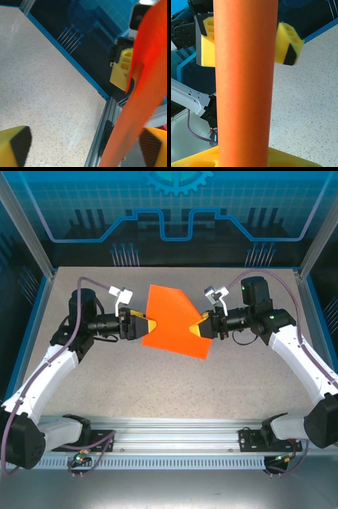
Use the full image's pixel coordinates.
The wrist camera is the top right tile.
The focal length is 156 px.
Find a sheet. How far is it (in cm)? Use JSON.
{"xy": [244, 76], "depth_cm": 4.3}
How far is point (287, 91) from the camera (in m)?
0.550
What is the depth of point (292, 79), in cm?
57.6
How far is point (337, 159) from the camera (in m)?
0.329
